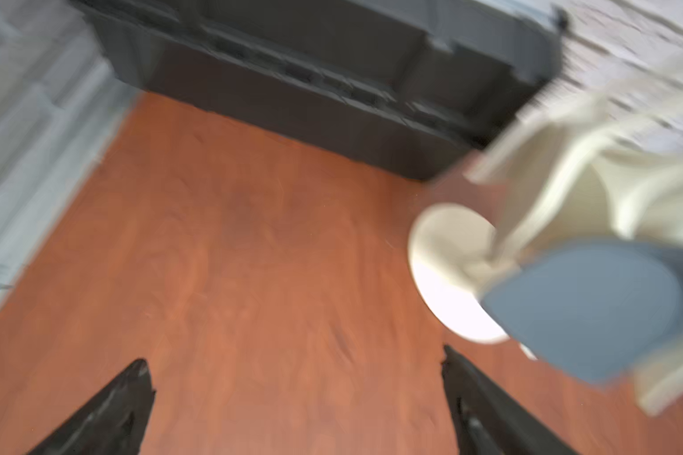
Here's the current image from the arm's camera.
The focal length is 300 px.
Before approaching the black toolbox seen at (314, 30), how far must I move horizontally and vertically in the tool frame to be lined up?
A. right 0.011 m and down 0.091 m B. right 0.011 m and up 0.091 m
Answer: B.
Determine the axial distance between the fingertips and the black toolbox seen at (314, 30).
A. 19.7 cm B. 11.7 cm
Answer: A.
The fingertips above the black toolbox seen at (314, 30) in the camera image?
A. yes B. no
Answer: B.
